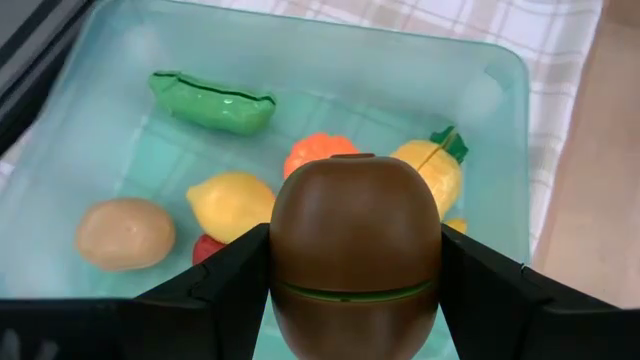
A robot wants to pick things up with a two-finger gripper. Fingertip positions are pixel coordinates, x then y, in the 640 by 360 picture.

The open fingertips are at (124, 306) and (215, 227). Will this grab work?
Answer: No

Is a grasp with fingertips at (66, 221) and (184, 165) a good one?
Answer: No

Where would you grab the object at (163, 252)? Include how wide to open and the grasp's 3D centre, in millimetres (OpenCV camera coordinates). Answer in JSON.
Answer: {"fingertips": [[140, 290], [145, 189]], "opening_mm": 64, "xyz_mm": [-115, 35, 205]}

